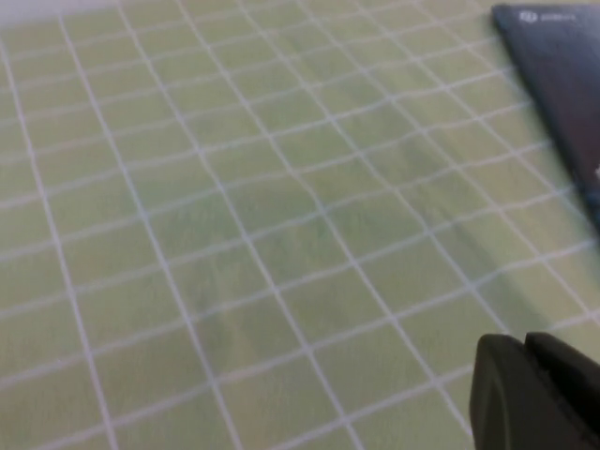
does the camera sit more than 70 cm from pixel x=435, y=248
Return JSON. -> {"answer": false}
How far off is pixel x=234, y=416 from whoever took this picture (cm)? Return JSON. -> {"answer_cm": 25.9}
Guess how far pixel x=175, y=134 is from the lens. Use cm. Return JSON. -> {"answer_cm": 38.5}
